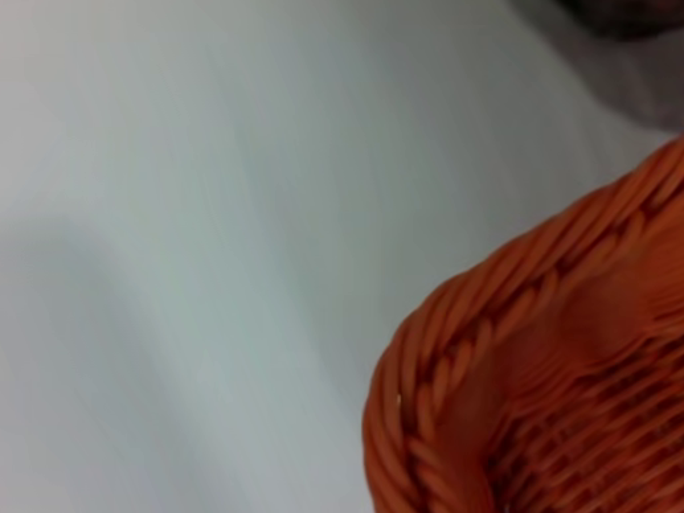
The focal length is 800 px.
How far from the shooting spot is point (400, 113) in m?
0.248

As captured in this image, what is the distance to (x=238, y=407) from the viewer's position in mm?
241

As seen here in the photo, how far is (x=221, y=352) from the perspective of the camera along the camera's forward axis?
243 millimetres

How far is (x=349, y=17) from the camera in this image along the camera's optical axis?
0.253 metres

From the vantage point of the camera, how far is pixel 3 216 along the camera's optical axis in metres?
0.255

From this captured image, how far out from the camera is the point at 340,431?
0.783ft

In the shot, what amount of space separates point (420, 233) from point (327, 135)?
0.138ft

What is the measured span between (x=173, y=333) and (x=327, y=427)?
0.181 feet

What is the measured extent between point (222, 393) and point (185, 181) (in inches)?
2.65

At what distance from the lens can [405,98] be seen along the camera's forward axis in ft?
0.816

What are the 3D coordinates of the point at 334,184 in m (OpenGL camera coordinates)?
(-0.002, 0.022, -0.247)

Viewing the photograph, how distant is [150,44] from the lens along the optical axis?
0.853 feet

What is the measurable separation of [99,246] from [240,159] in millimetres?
52

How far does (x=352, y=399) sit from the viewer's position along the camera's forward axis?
0.239 metres

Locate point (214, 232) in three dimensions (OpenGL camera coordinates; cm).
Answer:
(-4.0, 0.8, -24.9)

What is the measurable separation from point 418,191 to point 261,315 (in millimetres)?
61

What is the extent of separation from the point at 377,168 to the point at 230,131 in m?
0.048

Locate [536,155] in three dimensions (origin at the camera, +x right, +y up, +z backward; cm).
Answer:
(5.8, 3.0, -24.2)
